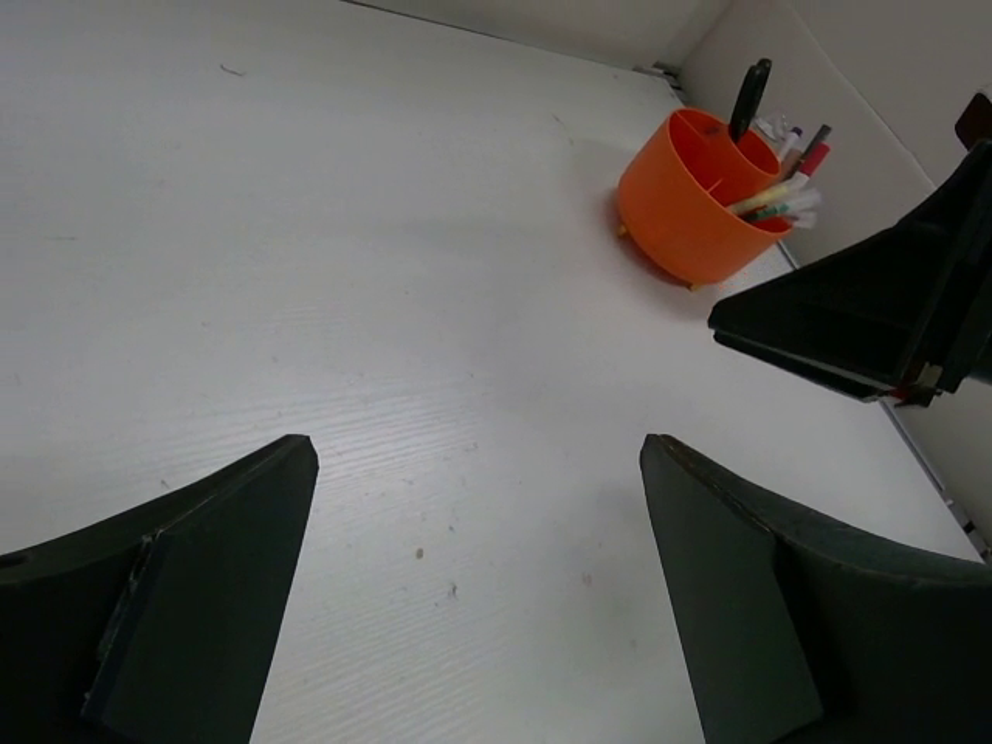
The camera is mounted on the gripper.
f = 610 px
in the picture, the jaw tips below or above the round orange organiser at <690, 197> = below
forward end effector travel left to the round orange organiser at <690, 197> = 349 millimeters
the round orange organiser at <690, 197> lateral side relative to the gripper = right
